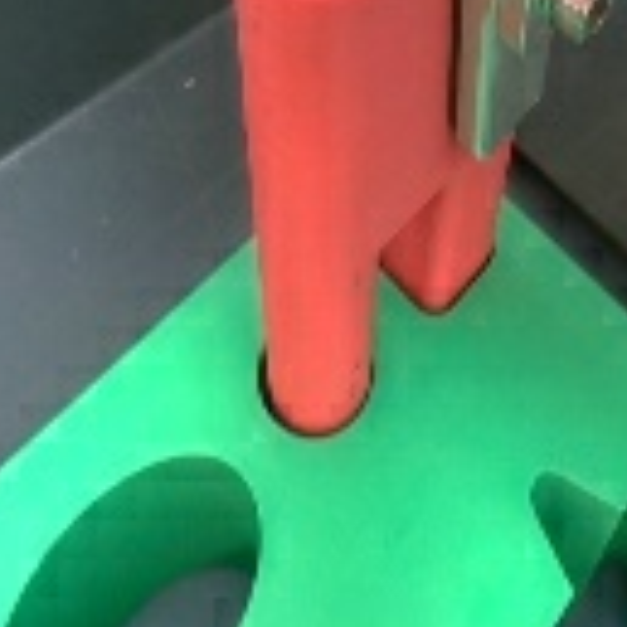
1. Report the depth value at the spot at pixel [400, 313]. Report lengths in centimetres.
The camera is 18.5 cm from the spot at pixel [400, 313].
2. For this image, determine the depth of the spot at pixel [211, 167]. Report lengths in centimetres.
I'd say 27.3 cm.
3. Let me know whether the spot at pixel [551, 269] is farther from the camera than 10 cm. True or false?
true
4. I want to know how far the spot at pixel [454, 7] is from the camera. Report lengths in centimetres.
Roughly 11.5 cm.
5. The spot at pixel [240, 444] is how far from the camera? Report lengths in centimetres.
Close to 17.2 cm.
